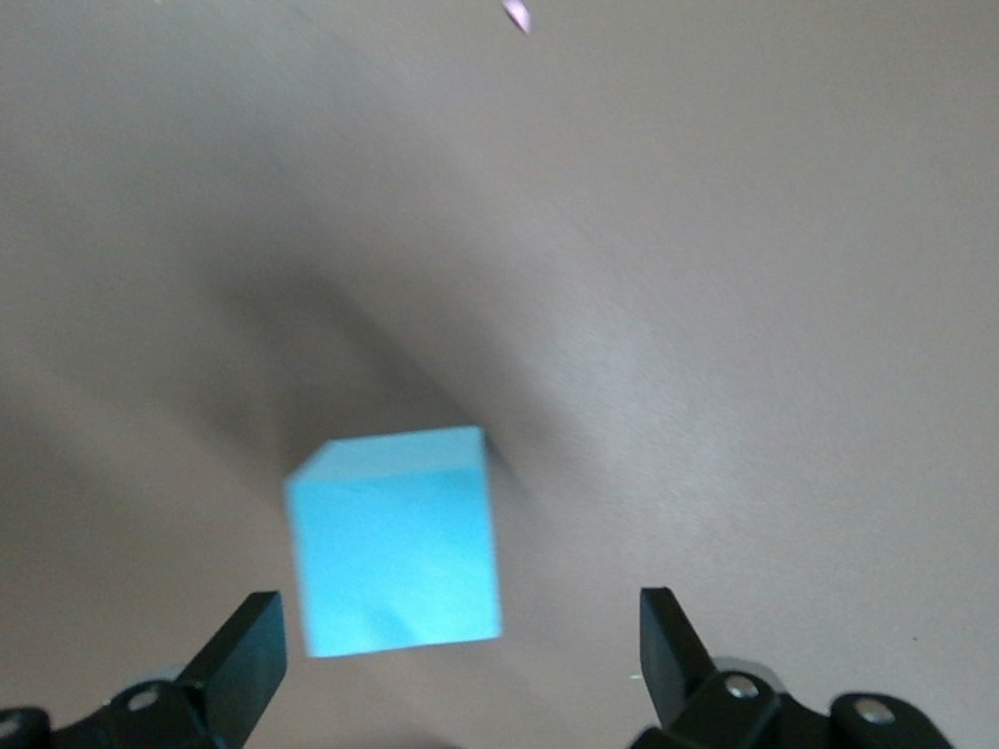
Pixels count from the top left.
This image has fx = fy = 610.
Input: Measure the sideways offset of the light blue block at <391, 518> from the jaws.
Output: 0.9 inches left
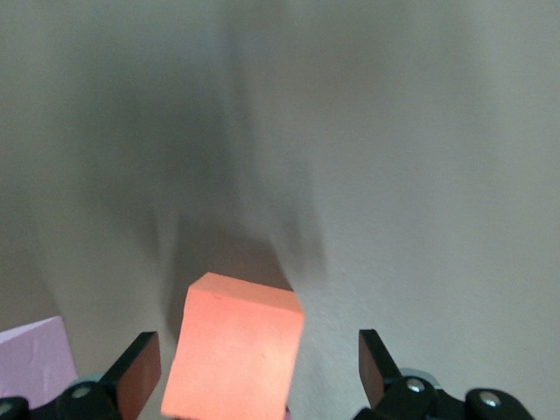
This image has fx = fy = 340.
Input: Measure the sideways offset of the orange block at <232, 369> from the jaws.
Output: 0.5 inches left
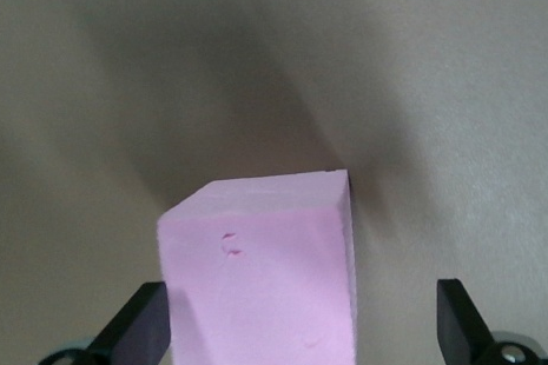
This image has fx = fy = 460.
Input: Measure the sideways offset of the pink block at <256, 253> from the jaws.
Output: 0.6 inches left
